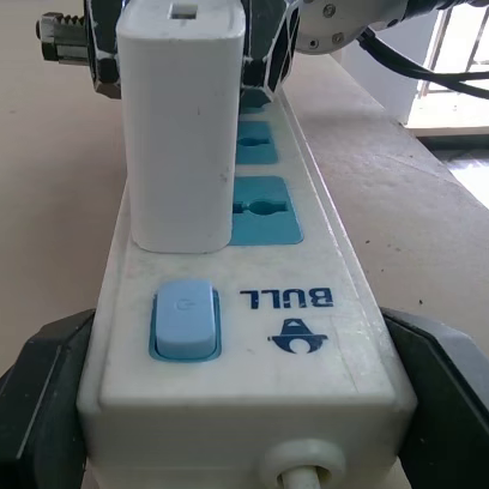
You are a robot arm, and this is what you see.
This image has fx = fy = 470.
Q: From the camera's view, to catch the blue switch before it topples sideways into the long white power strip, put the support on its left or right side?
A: Right
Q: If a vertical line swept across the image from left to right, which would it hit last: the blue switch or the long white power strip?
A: The long white power strip
